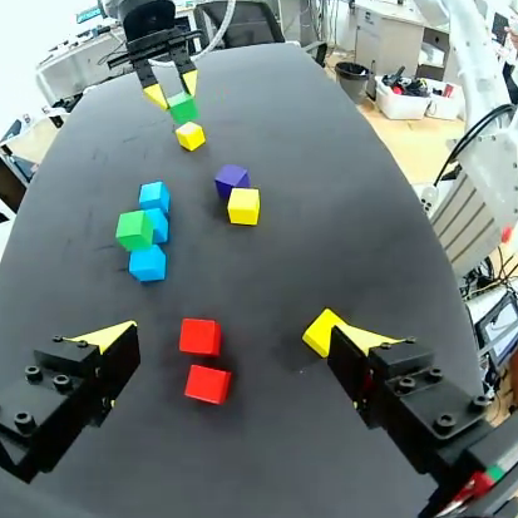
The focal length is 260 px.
After mirroring the image left-to-right, is the green cube at (x=136, y=227) on the left or right side?
Answer:
right
Trimming the picture from its right side, which would disappear sooner: the purple cube at (x=230, y=177) or the blue cube at (x=147, y=262)?
Answer:
the purple cube
Rotate this image 180 degrees: would the blue cube at (x=147, y=262) then appear higher than the purple cube at (x=230, y=177)?
Answer:
yes
In a horizontally flipped copy of this photo, is the purple cube at (x=230, y=177) to the left or right of the green cube at (x=136, y=227)?
Answer:
left
To carry the blue cube at (x=147, y=262) over to the yellow cube at (x=243, y=200), should the arm head toward the right side of the frame?
Answer:
yes
